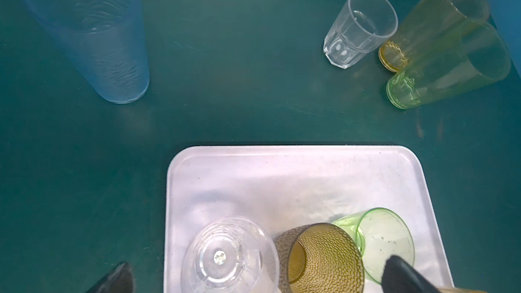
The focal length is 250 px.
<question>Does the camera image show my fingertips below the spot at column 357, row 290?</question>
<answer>no</answer>
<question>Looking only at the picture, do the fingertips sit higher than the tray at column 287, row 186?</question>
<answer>no</answer>
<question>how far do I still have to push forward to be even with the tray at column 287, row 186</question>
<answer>20 cm</answer>
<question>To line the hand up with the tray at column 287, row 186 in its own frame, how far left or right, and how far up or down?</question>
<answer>right 4 cm / down 13 cm</answer>
